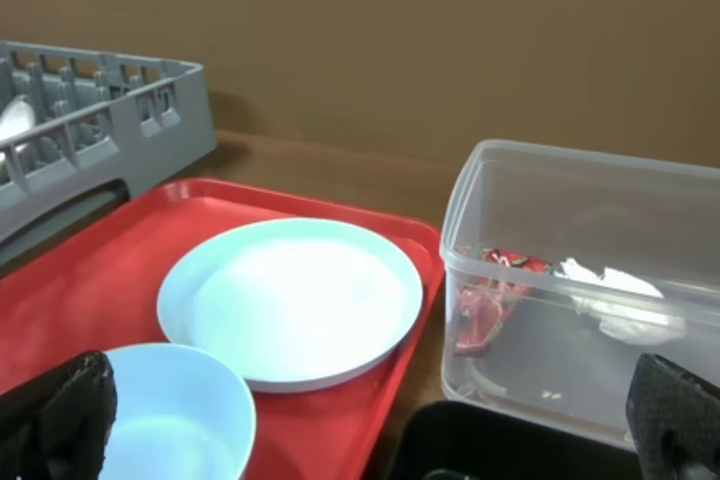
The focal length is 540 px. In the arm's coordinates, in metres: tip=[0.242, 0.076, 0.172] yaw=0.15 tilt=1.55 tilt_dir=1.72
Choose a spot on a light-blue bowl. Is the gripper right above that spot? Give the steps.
Light-blue bowl: pixel (184, 429)
Going straight down, the gripper lands: below the image
Error right in the image ≈ -0.095 m
Error up in the image ≈ 0.128 m
Image right, in the arm's axes = (cos(yaw), sin(yaw)) = (cos(0.15), sin(0.15)) = (0.989, 0.149)
Image up, in the arm's axes = (-sin(yaw), cos(yaw)) = (-0.149, 0.989)
Move = error right × image right + error up × image up = -0.095 × (0.989, 0.149) + 0.128 × (-0.149, 0.989) = (-0.113, 0.112) m
New position = tip + move = (0.242, 0.076) + (-0.113, 0.112) = (0.129, 0.188) m
Distance to move = √((-0.113)² + 0.112²) = 0.159 m
Lined up (within 0.02 m)? 0.159 ≥ 0.02, so no
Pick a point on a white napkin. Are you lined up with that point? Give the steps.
White napkin: pixel (643, 329)
Going straight down, the gripper lands: below the image
Error right in the image ≈ 0.133 m
Error up in the image ≈ 0.132 m
Image right, in the arm's axes = (cos(yaw), sin(yaw)) = (cos(0.15), sin(0.15)) = (0.989, 0.149)
Image up, in the arm's axes = (-sin(yaw), cos(yaw)) = (-0.149, 0.989)
Move = error right × image right + error up × image up = 0.133 × (0.989, 0.149) + 0.132 × (-0.149, 0.989) = (0.112, 0.150) m
New position = tip + move = (0.242, 0.076) + (0.112, 0.150) = (0.354, 0.226) m
Distance to move = √(0.112² + 0.150²) = 0.187 m
Lined up (within 0.02 m)? 0.187 ≥ 0.02, so no
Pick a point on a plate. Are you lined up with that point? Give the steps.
Plate: pixel (294, 296)
Going straight down, the gripper lands: below the image
Error right in the image ≈ -0.053 m
Error up in the image ≈ 0.253 m
Image right, in the arm's axes = (cos(yaw), sin(yaw)) = (cos(0.15), sin(0.15)) = (0.989, 0.149)
Image up, in the arm's axes = (-sin(yaw), cos(yaw)) = (-0.149, 0.989)
Move = error right × image right + error up × image up = -0.053 × (0.989, 0.149) + 0.253 × (-0.149, 0.989) = (-0.090, 0.242) m
New position = tip + move = (0.242, 0.076) + (-0.090, 0.242) = (0.152, 0.318) m
Distance to move = √((-0.090)² + 0.242²) = 0.258 m
Lined up (within 0.02 m)? 0.258 ≥ 0.02, so no
